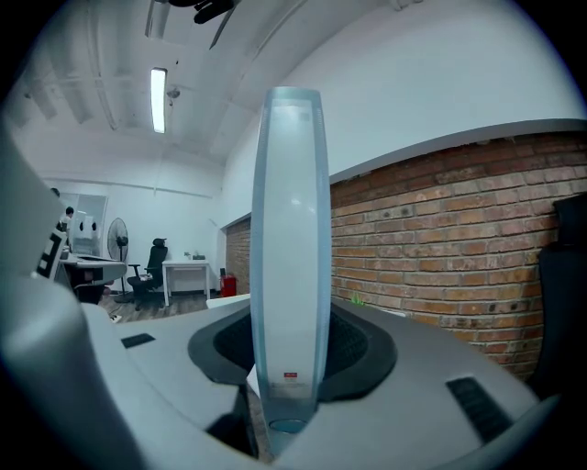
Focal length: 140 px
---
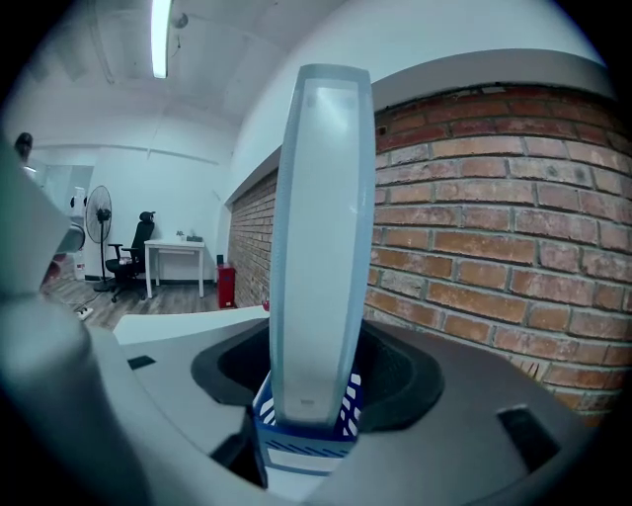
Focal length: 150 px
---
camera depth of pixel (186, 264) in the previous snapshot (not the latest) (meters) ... 2.05
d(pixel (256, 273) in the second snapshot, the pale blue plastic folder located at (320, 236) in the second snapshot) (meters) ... 1.19
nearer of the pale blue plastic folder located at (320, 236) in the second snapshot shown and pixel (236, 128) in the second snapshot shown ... pale blue plastic folder located at (320, 236) in the second snapshot shown
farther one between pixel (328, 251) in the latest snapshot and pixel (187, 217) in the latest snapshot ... pixel (187, 217) in the latest snapshot
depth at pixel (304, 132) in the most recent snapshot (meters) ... 0.06
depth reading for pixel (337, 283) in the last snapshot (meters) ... 0.06
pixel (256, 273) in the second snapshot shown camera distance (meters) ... 1.14
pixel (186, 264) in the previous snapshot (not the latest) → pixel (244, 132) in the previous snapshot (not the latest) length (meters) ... 2.58
